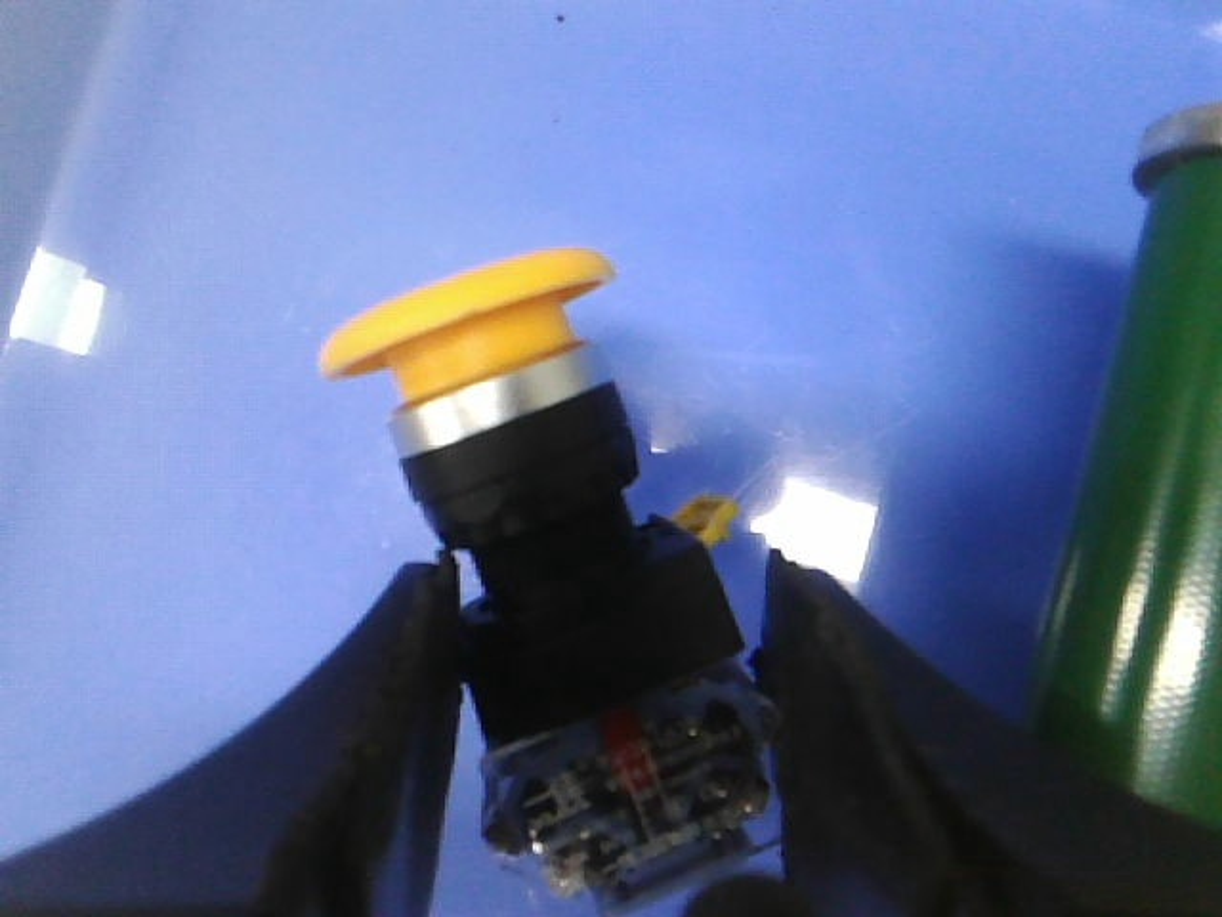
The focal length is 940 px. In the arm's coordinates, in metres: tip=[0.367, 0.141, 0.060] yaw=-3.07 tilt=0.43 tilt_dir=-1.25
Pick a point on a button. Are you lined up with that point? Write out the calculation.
Button: at (556, 610)
Where the gripper would land: (609, 687)
Gap right in the image ≈ -0.004 m
Gap up in the image ≈ 0.010 m
Image right, in the arm's axes = (cos(yaw), sin(yaw)) = (cos(-3.07), sin(-3.07)) = (-0.997, -0.072)
Image up, in the arm's axes = (-sin(yaw), cos(yaw)) = (0.072, -0.997)
Move = gap right × image right + gap up × image up = -0.004 × (-0.997, -0.072) + 0.010 × (0.072, -0.997) = (0.005, -0.010) m
Goal = tip + move = (0.367, 0.141) + (0.005, -0.010) = (0.372, 0.131) m
Length of the move = √(0.005² + (-0.010)²) = 0.011 m
Lined up (within 0.02 m)? 0.011 < 0.02, so yes
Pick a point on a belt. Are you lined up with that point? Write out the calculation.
Belt: at (1137, 495)
Where the gripper would land: (609, 687)
Gap right in the image ≈ 0.059 m
Gap up in the image ≈ 0.026 m
Image right, in the arm's axes = (cos(yaw), sin(yaw)) = (cos(-3.07), sin(-3.07)) = (-0.997, -0.072)
Image up, in the arm's axes = (-sin(yaw), cos(yaw)) = (0.072, -0.997)
Move = gap right × image right + gap up × image up = 0.059 × (-0.997, -0.072) + 0.026 × (0.072, -0.997) = (-0.057, -0.030) m
Goal = tip + move = (0.367, 0.141) + (-0.057, -0.030) = (0.310, 0.111) m
Length of the move = √((-0.057)² + (-0.030)²) = 0.064 m
Lined up (within 0.02 m)? 0.064 ≥ 0.02, so no
